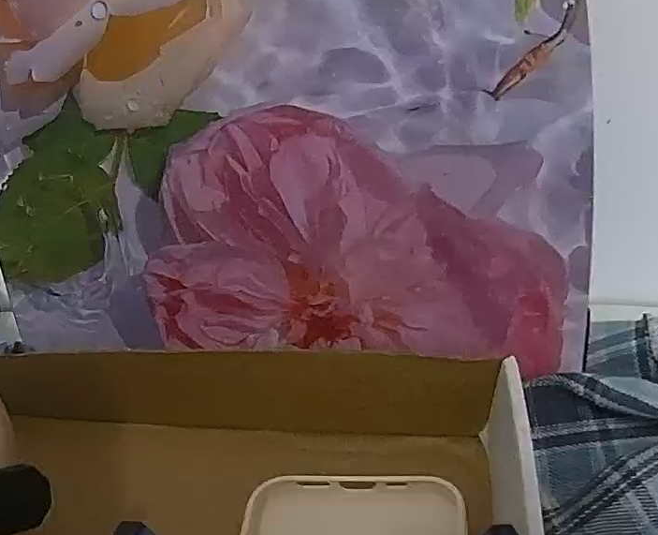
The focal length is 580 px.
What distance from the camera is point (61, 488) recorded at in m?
0.20

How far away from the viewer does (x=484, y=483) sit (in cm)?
17.6

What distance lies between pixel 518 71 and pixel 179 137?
0.13 metres

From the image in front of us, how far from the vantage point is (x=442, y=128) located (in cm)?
18.6

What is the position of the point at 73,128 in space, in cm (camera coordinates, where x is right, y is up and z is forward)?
(-11.3, 6.7, 23.8)

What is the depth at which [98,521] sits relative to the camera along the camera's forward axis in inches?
7.17

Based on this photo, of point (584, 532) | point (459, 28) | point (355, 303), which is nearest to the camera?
point (584, 532)

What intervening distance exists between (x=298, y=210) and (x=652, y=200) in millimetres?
165

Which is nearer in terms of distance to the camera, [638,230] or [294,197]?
[294,197]

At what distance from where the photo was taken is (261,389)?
0.657ft

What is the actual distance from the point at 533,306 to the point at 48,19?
23.7 centimetres

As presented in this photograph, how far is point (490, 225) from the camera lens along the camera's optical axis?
0.19m

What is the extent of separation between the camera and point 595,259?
26.2cm

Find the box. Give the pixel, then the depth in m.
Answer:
[510, 469], 0.149 m

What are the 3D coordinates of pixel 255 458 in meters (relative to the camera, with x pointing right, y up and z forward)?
(-0.027, -0.069, 0.199)

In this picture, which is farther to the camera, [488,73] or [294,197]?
[294,197]

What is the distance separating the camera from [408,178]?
19.6cm

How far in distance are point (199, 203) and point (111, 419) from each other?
0.316ft
